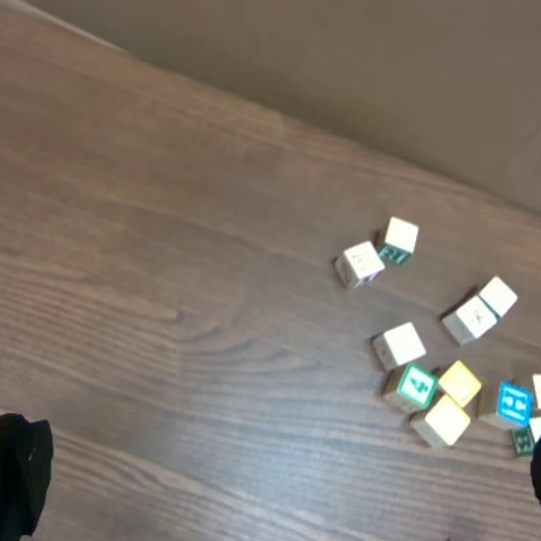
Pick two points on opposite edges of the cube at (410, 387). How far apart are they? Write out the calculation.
Real size ≈ 3.8 cm
Endpoints: (401, 408), (420, 366)
Apparent size = √((420 - 401)² + (408 - 366)²) = 46 px
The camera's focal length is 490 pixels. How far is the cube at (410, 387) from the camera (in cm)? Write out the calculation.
Distance = focal length × real size / apparent size = 490 × 3.8 / 46 = 40.5 cm
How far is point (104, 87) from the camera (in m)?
0.510
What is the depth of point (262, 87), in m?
0.545
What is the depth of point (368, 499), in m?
0.396
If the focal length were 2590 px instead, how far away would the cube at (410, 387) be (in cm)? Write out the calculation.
Distance = focal length × real size / apparent size = 2590 × 3.8 / 46 = 214.0 cm
